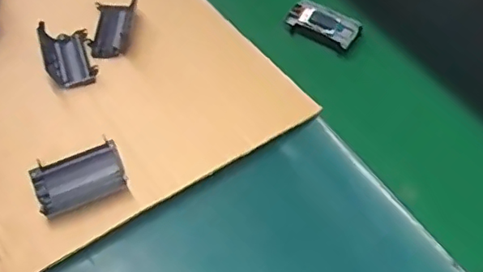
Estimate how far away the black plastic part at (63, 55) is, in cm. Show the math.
Opposite edges: (39, 22), (94, 82)
Real size ≈ 7.8 cm
Size in pixels = √((94 − 39)² + (82 − 22)²) = 81 px
Focal length ≈ 560 px
Depth = focal length × real size ÷ size in pixels = 560 × 7.8 ÷ 81 = 53.9 cm
